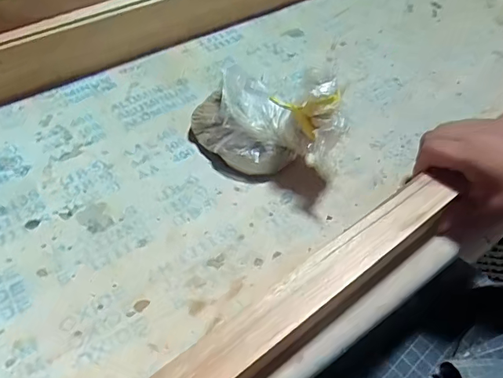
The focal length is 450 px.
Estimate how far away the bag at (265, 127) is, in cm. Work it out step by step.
Endpoints: (190, 122), (336, 122)
Real size ≈ 14.2 cm
Apparent size = 336 − 190 = 146 px
Distance = focal length × real size ÷ apparent size = 450 × 14.2 ÷ 146 = 43.8 cm
